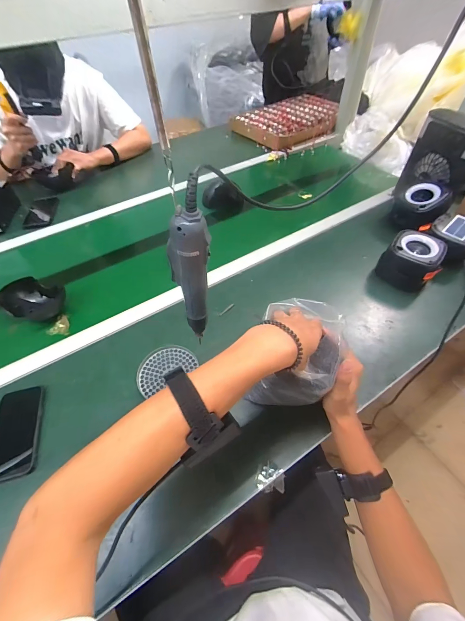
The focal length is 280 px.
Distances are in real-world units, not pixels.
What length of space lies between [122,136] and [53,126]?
0.243 metres

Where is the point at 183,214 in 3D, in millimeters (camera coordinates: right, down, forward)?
(-48, -94, 270)

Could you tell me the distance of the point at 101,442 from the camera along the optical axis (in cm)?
24.9

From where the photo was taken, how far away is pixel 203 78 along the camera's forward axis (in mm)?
1970

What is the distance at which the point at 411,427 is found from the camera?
113.9 cm

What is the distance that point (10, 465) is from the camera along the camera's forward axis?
0.444 m

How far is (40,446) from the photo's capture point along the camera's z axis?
46.3 centimetres

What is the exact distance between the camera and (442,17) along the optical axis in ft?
3.575

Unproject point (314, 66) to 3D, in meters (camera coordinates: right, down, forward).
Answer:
(0.390, -1.160, 1.305)

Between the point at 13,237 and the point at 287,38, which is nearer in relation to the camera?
the point at 13,237

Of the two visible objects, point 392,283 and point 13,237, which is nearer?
point 392,283

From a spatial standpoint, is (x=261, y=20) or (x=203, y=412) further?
(x=261, y=20)

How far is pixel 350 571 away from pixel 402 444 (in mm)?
763

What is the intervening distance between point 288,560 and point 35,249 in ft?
3.619

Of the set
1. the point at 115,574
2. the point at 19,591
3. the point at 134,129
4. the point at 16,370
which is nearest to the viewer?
the point at 19,591

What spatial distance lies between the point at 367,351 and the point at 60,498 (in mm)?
537

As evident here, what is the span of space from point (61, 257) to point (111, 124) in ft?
1.829

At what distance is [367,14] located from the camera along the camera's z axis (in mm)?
911

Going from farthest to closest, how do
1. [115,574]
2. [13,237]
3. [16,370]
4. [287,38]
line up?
1. [287,38]
2. [13,237]
3. [16,370]
4. [115,574]

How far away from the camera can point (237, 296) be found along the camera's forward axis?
646mm

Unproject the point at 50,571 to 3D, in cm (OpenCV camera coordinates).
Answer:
(-12.7, 18.3, 19.6)

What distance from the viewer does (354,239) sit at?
2.491 ft

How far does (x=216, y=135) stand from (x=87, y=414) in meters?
1.272
